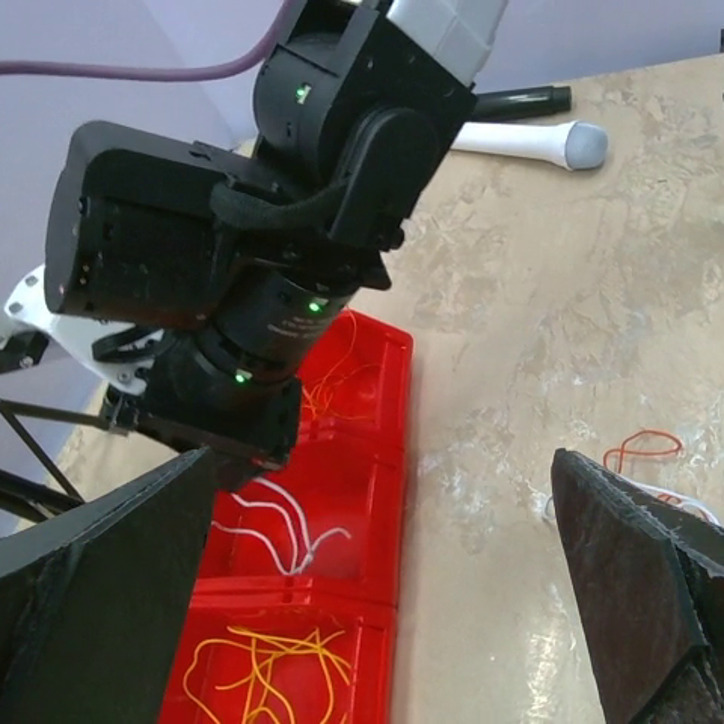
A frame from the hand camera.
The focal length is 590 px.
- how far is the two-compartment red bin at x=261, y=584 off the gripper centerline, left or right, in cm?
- 9.5 centimetres left.
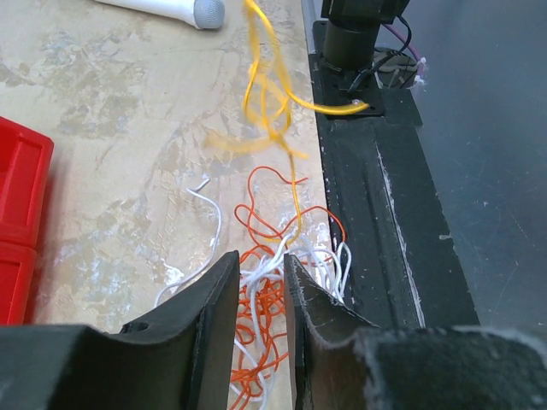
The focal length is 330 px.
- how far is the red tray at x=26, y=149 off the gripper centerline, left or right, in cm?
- 22.3 centimetres left.
